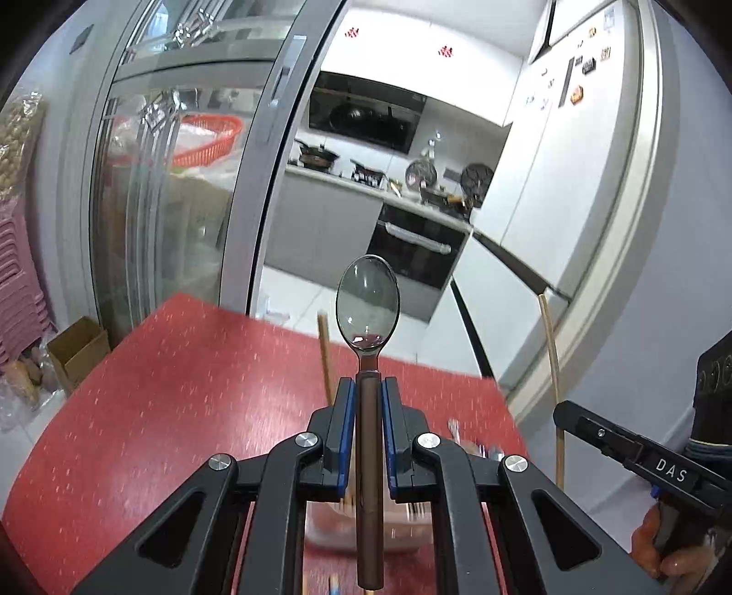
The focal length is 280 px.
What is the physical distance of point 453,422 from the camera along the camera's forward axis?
17.86 inches

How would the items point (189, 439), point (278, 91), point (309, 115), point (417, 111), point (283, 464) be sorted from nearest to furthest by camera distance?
1. point (283, 464)
2. point (189, 439)
3. point (278, 91)
4. point (417, 111)
5. point (309, 115)

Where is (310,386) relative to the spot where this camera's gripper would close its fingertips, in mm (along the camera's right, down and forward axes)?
(-93, 83, 306)

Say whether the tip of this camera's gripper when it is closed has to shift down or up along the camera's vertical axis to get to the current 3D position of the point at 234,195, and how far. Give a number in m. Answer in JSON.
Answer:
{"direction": "up", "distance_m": 0.247}

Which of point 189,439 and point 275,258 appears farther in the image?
point 275,258

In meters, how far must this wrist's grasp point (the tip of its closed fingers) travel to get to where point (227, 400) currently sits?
0.310

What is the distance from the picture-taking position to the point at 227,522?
1.96 inches

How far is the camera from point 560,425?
14.2 centimetres

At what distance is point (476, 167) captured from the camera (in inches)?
78.10

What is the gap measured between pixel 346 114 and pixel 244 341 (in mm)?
2187

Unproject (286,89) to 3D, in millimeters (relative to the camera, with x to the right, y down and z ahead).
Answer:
(-139, -375, 351)

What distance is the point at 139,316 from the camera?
0.618 m

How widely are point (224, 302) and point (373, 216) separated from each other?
143.7cm

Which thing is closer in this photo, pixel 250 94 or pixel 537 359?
pixel 250 94

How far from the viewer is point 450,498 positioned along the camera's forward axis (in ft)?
0.180

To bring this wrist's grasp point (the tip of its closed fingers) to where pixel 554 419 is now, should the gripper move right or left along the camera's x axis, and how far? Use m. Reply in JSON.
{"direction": "right", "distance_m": 0.122}

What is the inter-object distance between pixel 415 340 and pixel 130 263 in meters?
1.621

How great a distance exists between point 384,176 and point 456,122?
2.648 ft

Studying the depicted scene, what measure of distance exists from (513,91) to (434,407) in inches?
82.65

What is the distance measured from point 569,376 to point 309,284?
1.809 m

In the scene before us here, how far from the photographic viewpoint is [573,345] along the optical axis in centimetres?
42.6

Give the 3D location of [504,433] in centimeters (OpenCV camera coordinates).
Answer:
(25.9, 23.2, 46.1)

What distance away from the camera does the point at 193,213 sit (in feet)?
1.846

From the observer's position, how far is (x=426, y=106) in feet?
5.908

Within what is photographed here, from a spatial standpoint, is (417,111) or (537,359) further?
(417,111)

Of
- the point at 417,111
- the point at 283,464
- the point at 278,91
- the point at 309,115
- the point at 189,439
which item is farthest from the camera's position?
the point at 309,115

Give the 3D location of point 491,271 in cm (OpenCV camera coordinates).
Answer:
(43.5, -14.6, 93.2)
